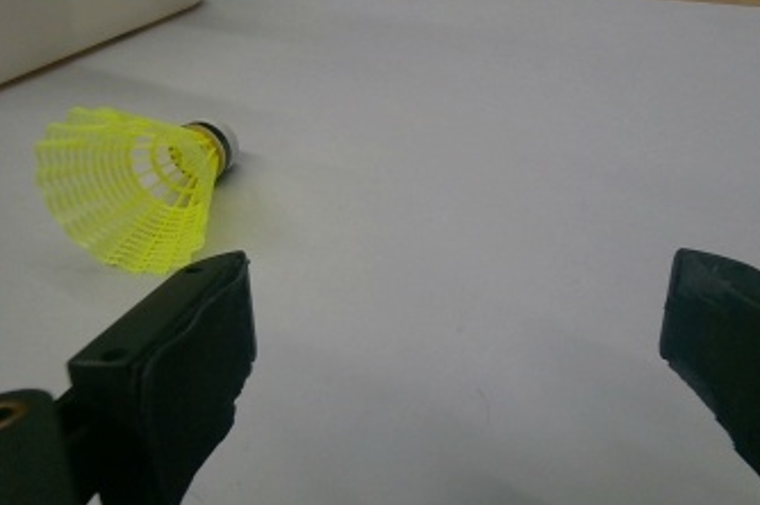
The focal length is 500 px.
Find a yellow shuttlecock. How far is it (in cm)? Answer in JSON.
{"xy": [130, 167], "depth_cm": 20.5}
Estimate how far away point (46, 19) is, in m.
0.333
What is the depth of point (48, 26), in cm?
33.6
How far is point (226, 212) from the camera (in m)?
0.219
